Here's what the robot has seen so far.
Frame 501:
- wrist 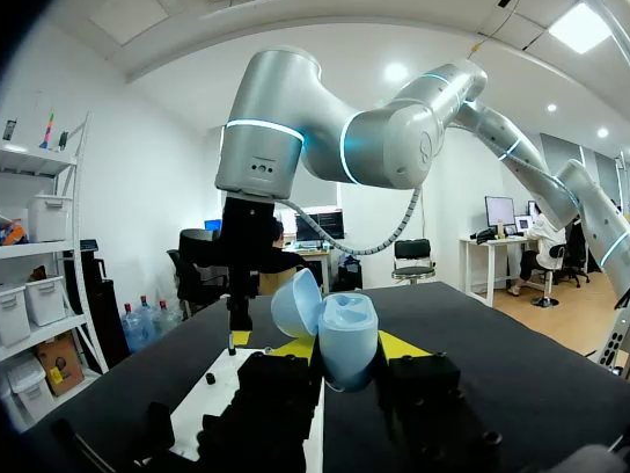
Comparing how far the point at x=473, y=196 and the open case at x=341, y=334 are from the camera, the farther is the point at x=473, y=196.
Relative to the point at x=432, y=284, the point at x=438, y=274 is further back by 195 centimeters.
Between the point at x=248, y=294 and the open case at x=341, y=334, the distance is 20 centimeters.
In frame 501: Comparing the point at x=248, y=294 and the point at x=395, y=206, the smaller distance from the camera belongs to the point at x=248, y=294.
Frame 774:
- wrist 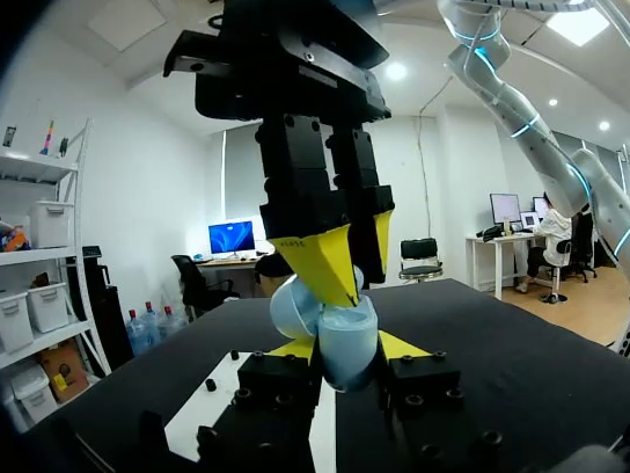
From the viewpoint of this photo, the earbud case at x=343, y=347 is 9 centimeters away.
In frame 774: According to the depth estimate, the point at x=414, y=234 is 265 centimeters from the camera.
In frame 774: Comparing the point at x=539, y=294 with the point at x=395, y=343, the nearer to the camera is the point at x=395, y=343.
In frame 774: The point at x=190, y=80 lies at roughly 175 centimeters from the camera.
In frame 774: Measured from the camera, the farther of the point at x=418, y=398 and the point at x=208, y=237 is the point at x=208, y=237.
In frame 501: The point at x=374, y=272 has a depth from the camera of 271 centimeters.
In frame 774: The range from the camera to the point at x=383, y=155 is 272 centimeters.
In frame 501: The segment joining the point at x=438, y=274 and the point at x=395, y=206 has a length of 96 centimeters.
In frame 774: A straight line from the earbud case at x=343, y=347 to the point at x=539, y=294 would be 294 centimeters long.
